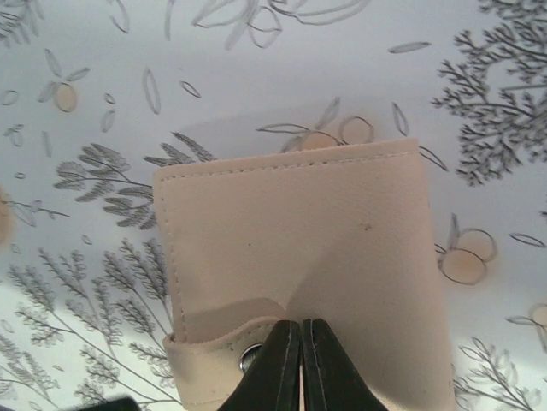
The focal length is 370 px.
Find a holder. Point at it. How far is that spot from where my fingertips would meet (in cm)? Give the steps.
Where the fingertips would meet: pixel (306, 339), depth: about 9.5 cm
Holder: pixel (294, 223), depth: about 9.2 cm
Forward = object depth - fingertip depth = 9.2 - 9.5 = -0.3 cm
Right of the fingertips: about -0.3 cm
Down from the fingertips: about -3.0 cm
Distance = sqrt(forward^2 + right^2 + down^2) = sqrt((-0.3)^2 + (-0.3)^2 + (-3.0)^2) = 3.0 cm
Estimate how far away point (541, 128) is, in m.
0.083
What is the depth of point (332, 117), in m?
0.096
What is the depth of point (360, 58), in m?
0.092
